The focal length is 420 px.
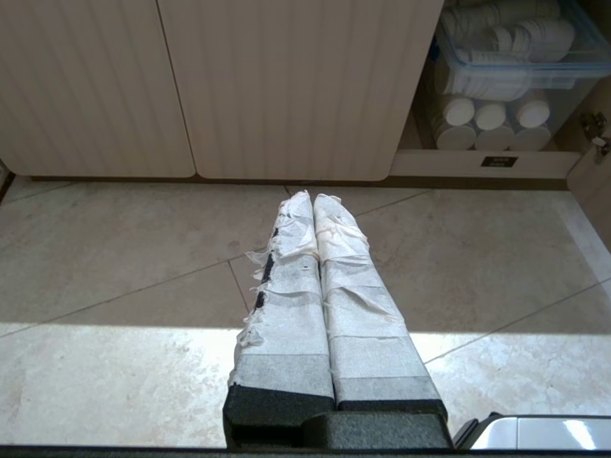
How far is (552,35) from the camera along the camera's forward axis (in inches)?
34.77

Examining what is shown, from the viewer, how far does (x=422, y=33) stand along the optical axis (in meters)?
0.661

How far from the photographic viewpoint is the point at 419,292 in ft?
2.786

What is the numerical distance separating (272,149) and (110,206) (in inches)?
16.02

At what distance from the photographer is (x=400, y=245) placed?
915 mm

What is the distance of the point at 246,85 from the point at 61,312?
55.9 centimetres

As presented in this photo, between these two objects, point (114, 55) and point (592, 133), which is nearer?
point (114, 55)

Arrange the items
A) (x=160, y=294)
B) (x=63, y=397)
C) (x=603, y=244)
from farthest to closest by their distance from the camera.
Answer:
(x=603, y=244) > (x=160, y=294) > (x=63, y=397)

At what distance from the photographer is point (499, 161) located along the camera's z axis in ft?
3.073

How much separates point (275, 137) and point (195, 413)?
0.532 metres

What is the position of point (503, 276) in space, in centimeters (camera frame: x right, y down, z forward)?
(40.6, 9.9, 88.2)

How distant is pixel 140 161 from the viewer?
2.881 ft

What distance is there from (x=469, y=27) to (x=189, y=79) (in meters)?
0.594

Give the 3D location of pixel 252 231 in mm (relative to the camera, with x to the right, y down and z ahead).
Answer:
(-119, 7, 914)

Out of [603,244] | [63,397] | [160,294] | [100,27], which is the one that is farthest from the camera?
[603,244]

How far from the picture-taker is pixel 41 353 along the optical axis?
72.3cm

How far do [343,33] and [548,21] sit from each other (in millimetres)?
518

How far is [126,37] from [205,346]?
54.4 cm

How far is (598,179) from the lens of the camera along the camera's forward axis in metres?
0.880

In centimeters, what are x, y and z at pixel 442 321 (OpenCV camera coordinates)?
(26.2, 17.9, 81.4)

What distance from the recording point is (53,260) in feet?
2.762

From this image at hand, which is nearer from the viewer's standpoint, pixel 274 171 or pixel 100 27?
pixel 100 27
